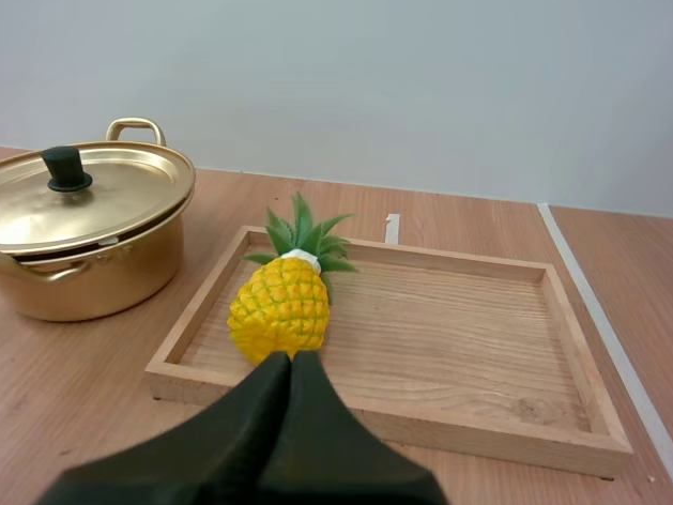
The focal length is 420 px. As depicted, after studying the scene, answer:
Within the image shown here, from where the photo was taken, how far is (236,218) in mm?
413

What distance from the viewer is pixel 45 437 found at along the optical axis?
223 mm

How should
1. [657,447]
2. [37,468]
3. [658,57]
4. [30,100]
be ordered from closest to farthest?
[37,468] → [657,447] → [658,57] → [30,100]

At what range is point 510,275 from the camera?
33.5cm

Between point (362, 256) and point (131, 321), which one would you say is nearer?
point (131, 321)

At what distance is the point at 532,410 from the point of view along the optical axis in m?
0.240

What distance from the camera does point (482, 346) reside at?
0.280 m

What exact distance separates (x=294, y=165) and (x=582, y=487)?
39.6 centimetres

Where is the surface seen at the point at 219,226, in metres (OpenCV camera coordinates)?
(-0.112, -0.025, 0.401)

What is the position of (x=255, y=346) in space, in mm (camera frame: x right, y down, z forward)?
(-45, 52, 231)

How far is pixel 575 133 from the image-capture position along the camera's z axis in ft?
1.377

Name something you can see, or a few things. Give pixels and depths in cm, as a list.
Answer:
- pineapple (283, 304): 22.5 cm
- tray (476, 327): 29.3 cm
- pot (88, 231): 25.9 cm

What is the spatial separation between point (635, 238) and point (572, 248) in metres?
0.080

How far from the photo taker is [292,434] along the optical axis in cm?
6.7

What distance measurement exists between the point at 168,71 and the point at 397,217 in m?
0.292

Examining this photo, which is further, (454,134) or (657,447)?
(454,134)

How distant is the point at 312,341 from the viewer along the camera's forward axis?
0.233 m

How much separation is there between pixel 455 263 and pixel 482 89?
0.193 meters
